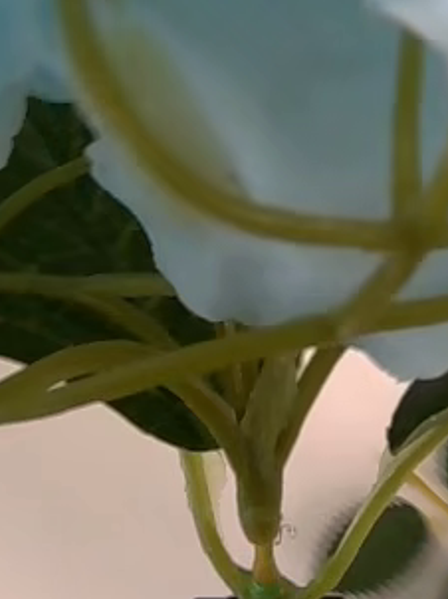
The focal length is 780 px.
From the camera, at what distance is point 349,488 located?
0.989ft

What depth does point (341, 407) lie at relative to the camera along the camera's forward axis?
1.005 feet

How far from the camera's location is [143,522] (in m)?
0.347

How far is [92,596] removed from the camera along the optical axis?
357 mm

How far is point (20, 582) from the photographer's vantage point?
0.379 m

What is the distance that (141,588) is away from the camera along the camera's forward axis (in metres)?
0.344

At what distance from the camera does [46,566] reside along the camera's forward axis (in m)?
0.372

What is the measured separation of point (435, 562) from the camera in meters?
0.280

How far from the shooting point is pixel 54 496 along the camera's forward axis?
37.5 centimetres
